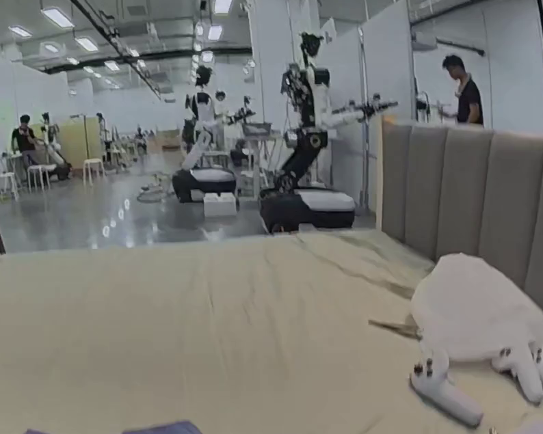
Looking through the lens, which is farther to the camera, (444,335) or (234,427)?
(444,335)

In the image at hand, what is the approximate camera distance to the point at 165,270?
912 millimetres

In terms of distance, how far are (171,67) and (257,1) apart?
2407 millimetres

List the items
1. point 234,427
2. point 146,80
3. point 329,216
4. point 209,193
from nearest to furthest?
1. point 234,427
2. point 329,216
3. point 209,193
4. point 146,80

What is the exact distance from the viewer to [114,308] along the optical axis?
698 millimetres

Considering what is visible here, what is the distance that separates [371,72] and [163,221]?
2.353 metres

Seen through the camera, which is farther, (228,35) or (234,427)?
(228,35)

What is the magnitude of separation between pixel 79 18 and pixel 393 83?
6654 mm

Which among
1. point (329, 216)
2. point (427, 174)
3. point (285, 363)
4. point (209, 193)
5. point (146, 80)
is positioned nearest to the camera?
point (285, 363)

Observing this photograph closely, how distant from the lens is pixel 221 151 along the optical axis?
15.206 ft

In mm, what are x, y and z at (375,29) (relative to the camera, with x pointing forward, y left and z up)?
(3133, -978, 1583)

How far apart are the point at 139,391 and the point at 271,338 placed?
240 millimetres

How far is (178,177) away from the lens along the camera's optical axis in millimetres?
4281

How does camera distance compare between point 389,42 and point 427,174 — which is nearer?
point 427,174

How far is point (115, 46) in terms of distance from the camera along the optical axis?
700.3 cm

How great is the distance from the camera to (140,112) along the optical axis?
728.9 cm

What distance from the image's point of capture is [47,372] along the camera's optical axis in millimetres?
472

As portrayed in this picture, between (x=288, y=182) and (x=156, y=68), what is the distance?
18.301 feet

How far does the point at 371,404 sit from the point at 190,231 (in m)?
2.894

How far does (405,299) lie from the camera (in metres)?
0.783

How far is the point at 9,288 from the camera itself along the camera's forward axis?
0.765 m

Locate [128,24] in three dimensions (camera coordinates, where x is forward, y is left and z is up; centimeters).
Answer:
(720.7, 262.6, 412.8)

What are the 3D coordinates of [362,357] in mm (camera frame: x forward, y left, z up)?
(581, -150, -207)
